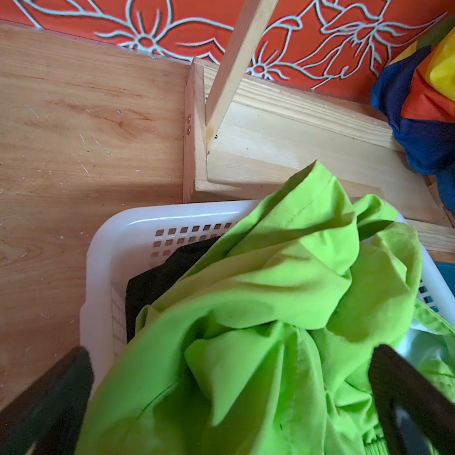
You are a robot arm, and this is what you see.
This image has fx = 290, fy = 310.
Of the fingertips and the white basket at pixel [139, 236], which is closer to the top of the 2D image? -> the white basket at pixel [139, 236]
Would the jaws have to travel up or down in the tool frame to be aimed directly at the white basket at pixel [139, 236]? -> down
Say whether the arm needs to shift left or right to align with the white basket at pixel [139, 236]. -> left
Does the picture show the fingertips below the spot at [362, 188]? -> yes
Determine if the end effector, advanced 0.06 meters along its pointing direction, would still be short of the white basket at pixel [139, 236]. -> yes
